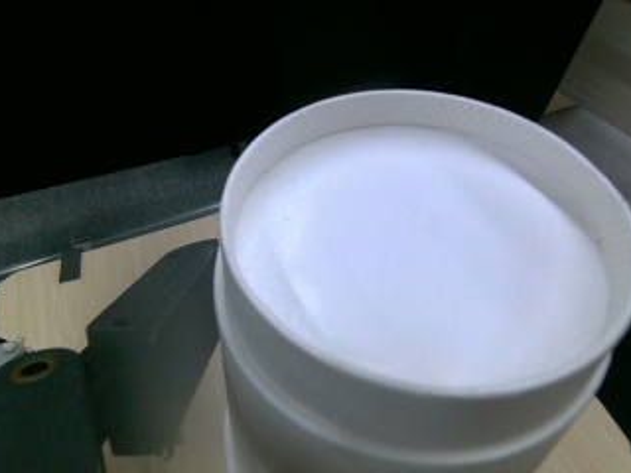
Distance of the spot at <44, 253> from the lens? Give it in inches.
56.8 in or so.
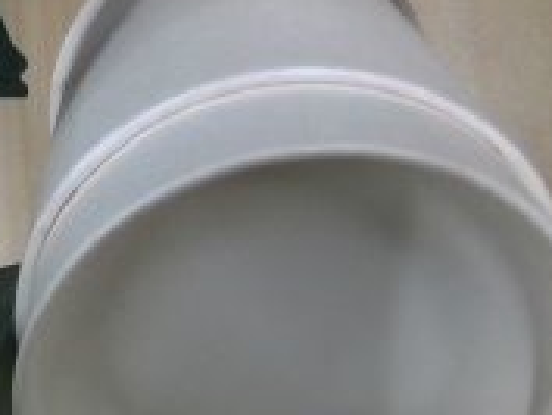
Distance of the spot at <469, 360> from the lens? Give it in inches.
2.8 in or so.
